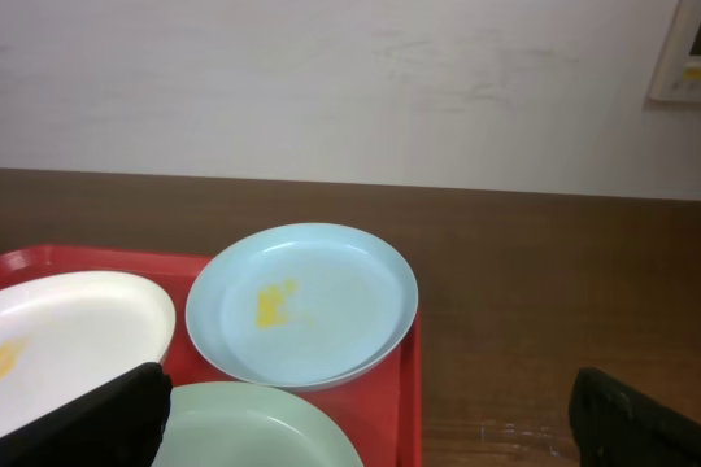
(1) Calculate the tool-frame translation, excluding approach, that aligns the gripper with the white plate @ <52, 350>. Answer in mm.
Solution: left 239mm, then down 142mm
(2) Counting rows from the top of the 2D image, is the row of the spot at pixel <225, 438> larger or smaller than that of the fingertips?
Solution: larger
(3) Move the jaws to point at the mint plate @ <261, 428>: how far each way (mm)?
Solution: left 66mm, then down 147mm
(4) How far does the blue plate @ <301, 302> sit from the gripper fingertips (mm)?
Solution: approx. 273mm
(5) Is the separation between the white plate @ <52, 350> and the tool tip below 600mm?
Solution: yes
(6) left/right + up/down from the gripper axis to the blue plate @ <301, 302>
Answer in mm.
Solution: left 58mm, then down 134mm
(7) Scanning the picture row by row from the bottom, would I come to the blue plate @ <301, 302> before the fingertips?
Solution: no
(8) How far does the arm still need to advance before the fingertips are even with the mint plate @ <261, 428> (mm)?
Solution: approx. 113mm
